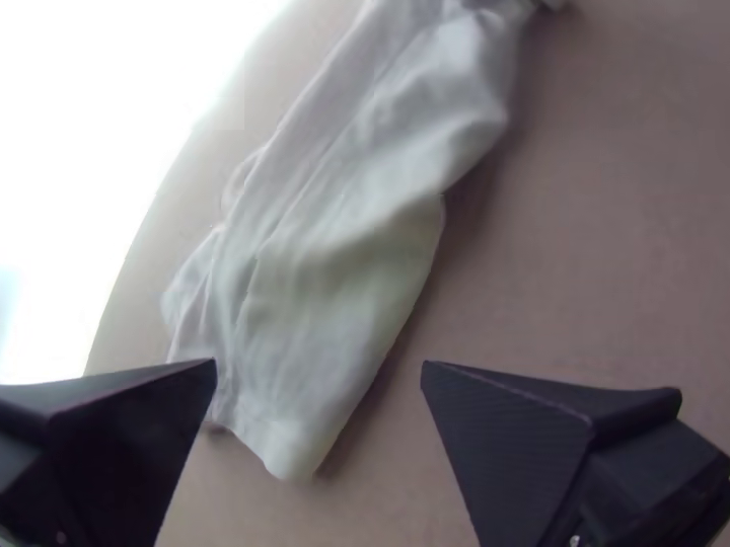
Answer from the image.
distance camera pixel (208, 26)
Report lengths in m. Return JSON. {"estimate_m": 0.494}
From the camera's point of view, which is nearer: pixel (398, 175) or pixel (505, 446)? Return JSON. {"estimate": "pixel (505, 446)"}
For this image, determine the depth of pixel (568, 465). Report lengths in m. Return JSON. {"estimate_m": 0.046}
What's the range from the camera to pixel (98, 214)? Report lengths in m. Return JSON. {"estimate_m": 0.470}
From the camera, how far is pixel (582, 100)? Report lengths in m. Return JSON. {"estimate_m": 0.177}
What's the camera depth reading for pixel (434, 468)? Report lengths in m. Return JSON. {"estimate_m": 0.157}
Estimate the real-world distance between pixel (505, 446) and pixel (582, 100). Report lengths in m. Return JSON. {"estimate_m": 0.219}
